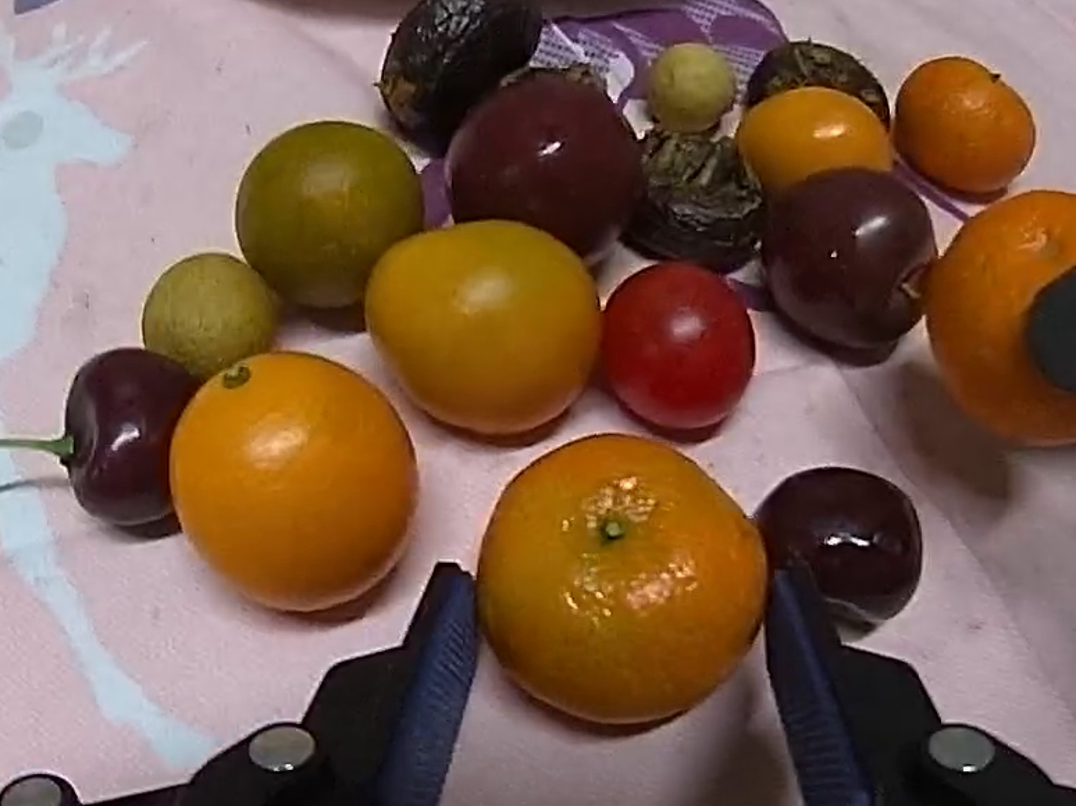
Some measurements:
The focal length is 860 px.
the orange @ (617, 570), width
roughly 4.0 cm
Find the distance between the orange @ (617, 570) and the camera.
roughly 11.1 cm
